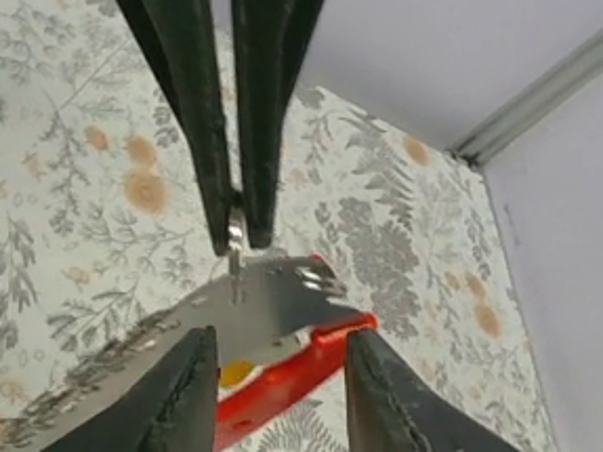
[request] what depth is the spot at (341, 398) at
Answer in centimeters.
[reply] 65.0 cm
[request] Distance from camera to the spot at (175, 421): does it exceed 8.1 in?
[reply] Nope
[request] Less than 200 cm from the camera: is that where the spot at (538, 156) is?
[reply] Yep
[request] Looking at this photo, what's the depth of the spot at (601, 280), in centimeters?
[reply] 87.1 cm
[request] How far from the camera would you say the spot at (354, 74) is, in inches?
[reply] 38.2 in
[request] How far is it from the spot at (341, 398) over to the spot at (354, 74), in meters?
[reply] 0.449 m
